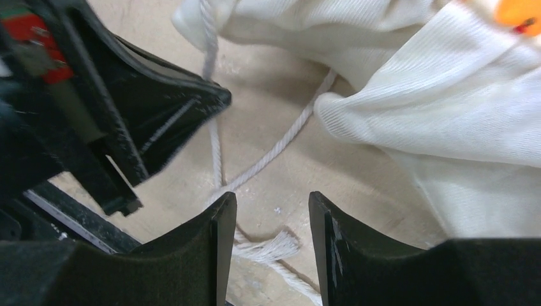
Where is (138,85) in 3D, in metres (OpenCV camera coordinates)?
(-0.063, -0.033, 0.127)

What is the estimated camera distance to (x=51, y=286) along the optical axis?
3.2 centimetres

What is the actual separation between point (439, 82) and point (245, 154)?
15.5cm

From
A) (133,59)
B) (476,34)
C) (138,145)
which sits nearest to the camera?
(476,34)

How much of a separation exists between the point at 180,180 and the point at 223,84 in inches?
3.51

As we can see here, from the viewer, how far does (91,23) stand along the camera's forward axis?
9.3 cm

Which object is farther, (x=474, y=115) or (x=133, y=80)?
(x=133, y=80)

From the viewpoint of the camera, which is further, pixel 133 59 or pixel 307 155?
pixel 307 155

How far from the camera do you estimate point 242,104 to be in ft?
0.708

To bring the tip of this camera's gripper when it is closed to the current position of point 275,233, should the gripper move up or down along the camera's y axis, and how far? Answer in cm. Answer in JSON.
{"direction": "down", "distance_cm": 3.5}

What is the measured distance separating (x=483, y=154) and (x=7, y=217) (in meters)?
0.396

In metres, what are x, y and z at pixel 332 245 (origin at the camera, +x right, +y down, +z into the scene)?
(0.019, 0.030, 0.094)

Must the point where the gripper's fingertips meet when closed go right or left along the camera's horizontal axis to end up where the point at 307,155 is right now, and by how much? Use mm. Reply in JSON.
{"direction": "right", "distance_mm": 26}

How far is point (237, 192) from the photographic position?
0.225 meters

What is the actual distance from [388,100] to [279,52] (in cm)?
12.3

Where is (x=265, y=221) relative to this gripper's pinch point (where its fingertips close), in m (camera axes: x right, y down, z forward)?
(-0.007, 0.026, 0.074)

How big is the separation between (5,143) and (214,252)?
8.2cm

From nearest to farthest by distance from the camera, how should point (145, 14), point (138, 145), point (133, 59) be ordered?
1. point (133, 59)
2. point (138, 145)
3. point (145, 14)

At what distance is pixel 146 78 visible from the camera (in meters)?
0.127

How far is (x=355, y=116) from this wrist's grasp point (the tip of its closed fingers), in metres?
0.064

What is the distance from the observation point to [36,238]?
28.3cm

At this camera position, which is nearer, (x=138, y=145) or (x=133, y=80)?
(x=133, y=80)

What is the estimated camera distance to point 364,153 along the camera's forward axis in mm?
196

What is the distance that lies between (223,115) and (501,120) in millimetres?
178

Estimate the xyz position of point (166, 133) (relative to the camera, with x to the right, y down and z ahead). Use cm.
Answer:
(-6.3, -1.4, 16.1)

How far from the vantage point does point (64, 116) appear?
9.2 cm

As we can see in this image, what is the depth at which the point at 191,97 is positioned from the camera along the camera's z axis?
0.530 ft
